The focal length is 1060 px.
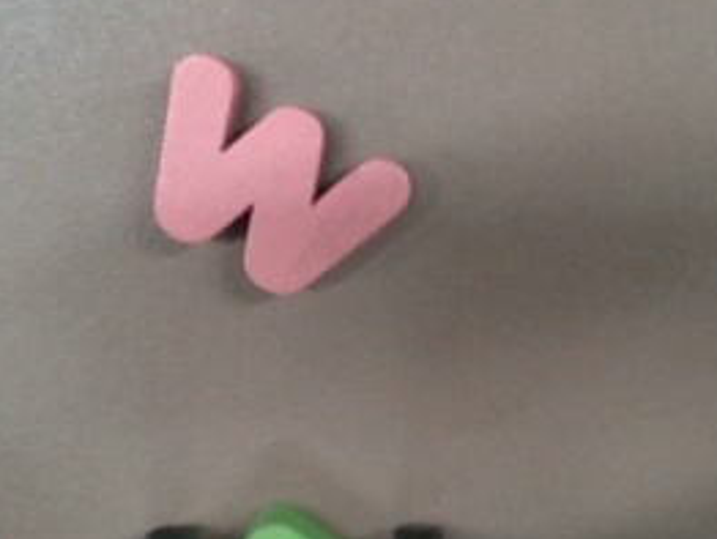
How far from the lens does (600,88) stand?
0.15 m

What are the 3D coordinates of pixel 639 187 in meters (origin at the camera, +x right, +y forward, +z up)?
(0.040, 0.151, 0.012)

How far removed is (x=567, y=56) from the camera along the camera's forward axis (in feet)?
0.49

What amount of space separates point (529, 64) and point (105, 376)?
0.08 m

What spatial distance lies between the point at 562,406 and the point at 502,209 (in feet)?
0.10

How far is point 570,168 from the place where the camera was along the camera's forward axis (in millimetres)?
151

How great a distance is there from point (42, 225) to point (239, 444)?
0.04 meters

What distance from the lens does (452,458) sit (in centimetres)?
15.8

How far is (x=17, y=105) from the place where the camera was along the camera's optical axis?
0.491 ft

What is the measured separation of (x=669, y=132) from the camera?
0.492 ft

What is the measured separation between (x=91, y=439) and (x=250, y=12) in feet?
0.22

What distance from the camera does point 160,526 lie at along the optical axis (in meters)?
0.16

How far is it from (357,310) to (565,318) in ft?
0.10

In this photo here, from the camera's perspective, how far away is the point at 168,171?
0.14m

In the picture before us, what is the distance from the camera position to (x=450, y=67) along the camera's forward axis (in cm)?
14.9

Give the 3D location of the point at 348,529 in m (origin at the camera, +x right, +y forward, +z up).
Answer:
(-0.001, 0.160, -0.038)

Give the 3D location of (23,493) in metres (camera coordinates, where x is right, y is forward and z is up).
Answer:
(-0.049, 0.159, -0.033)
